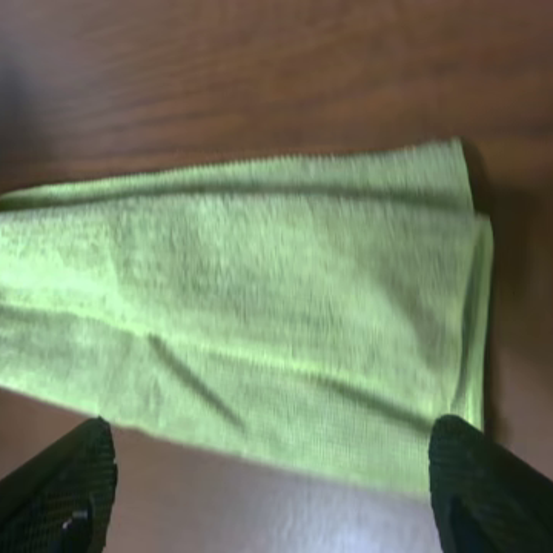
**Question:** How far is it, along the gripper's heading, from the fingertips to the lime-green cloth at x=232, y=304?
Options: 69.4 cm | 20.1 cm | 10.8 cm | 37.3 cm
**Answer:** 10.8 cm

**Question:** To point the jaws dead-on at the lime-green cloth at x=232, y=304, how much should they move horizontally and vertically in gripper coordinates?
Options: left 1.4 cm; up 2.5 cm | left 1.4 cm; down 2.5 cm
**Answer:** left 1.4 cm; down 2.5 cm

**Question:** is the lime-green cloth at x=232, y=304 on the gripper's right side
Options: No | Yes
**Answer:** No

